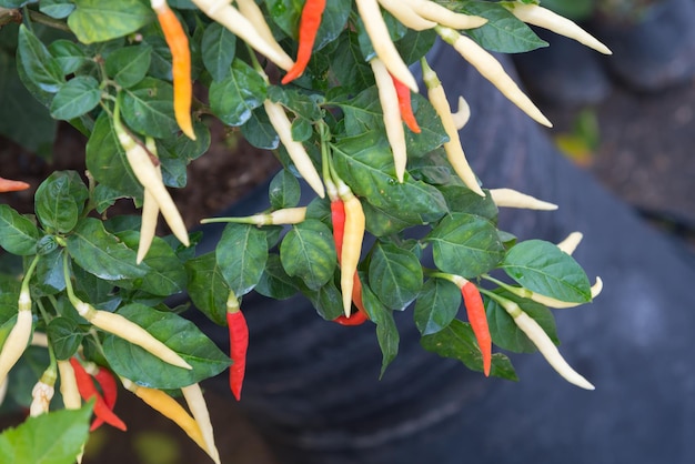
**Estimate the actual length of the green leaf at pixel (x=171, y=339). Measure in mm. No need to be exact. Don't use digits.**
Sixty-five millimetres.

**How wide must the gripper open to fit around the green leaf at pixel (x=171, y=339)? Measure in mm. No need to be exact. Don't use digits.**
Thirty-eight millimetres.

**From where this photo was taken, how far away is the green leaf at pixel (x=171, y=339)? Measure in mm. No need to be exact. Don't use digits.**
Six hundred eighty-nine millimetres.

**I'd like to know the width of the white chili pepper at pixel (x=150, y=179). Measure in mm. No need to be exact. Don't use digits.**
Nine millimetres.

**I'd like to know the width of the ripe red pepper at pixel (x=238, y=349). Measure in mm. No need to be exact. Don't use digits.**
Nine millimetres.

**How wide should I open the fingers to get around the red chili pepper at pixel (x=479, y=322)? Measure in mm. No need to be exact. Don't use digits.**
Eight millimetres.

**What would a ruler say the red chili pepper at pixel (x=479, y=322) is, lengthwise? Measure in mm. No need to be exact. Don't use digits.**
Fifty millimetres.

**Which object, the ripe red pepper at pixel (x=238, y=349) or the white chili pepper at pixel (x=150, y=179), has more distance to the camera?**
The ripe red pepper.

